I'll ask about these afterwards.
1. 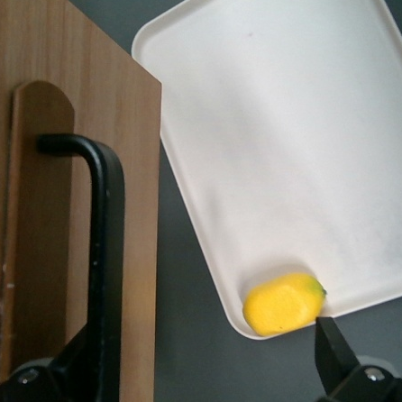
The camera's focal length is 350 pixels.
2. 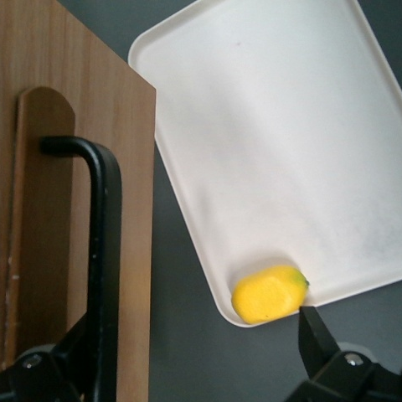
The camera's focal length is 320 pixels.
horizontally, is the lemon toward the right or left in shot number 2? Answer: right
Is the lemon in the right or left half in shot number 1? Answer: right
